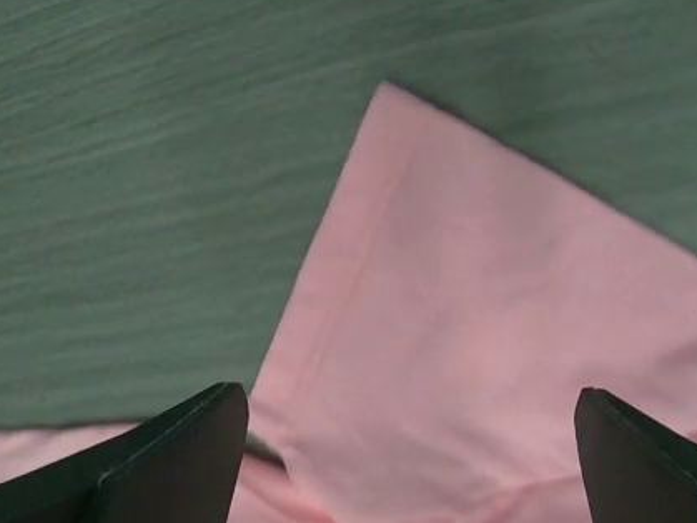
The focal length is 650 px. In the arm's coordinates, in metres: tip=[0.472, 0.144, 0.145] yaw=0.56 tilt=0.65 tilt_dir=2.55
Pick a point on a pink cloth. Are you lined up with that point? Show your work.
Pink cloth: pixel (473, 290)
Going straight down, the gripper lands at: (498, 285)
Error right in the picture ≈ -0.010 m
Error up in the picture ≈ -0.003 m
Picture right, in the arm's axes = (cos(yaw), sin(yaw)) = (cos(0.56), sin(0.56)) = (0.847, 0.531)
Picture up, in the arm's axes = (-sin(yaw), cos(yaw)) = (-0.531, 0.847)
Move = error right × picture right + error up × picture up = -0.010 × (0.847, 0.531) + (-0.003) × (-0.531, 0.847) = (-0.007, -0.008) m
New position = tip + move = (0.472, 0.144) + (-0.007, -0.008) = (0.465, 0.136) m
Distance to move = √((-0.007)² + (-0.008)²) = 0.011 m
Lined up (within 0.02 m)? 0.011 < 0.02, so yes
